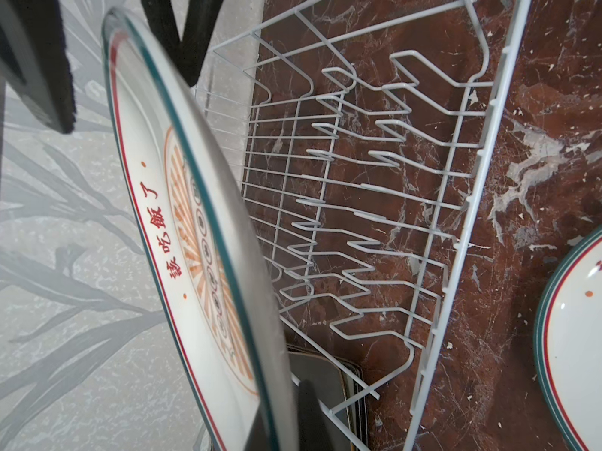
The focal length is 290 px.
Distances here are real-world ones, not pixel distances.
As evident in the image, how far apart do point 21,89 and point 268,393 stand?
10.9 centimetres

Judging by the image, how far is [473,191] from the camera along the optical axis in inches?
6.63

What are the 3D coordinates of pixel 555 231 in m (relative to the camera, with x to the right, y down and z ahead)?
(0.195, 0.005, 0.229)

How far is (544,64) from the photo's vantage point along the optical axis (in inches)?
9.51

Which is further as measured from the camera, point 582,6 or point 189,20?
point 582,6

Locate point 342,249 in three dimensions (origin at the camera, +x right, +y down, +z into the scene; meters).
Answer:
(0.053, 0.029, 0.378)

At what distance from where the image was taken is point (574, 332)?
0.198 meters

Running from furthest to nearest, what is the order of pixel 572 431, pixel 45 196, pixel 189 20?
pixel 45 196, pixel 572 431, pixel 189 20

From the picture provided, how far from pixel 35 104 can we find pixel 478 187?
0.655ft

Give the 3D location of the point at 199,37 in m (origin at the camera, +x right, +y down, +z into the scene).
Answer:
(-0.042, -0.072, 0.119)

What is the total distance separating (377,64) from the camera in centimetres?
35.8

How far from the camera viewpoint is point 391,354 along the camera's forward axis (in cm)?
31.9

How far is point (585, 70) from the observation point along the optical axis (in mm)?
224

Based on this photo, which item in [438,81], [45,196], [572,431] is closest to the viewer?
[572,431]

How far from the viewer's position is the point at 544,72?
0.241m

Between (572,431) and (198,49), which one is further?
(572,431)

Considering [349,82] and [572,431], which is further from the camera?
[349,82]

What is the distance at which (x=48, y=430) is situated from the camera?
0.449m

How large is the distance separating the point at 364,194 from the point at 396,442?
25.9cm

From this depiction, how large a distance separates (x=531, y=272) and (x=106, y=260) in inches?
22.31

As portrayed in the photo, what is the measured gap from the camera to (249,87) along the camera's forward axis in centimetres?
59.7

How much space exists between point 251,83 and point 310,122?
21.9cm

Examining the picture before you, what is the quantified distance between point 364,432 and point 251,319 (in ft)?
1.102
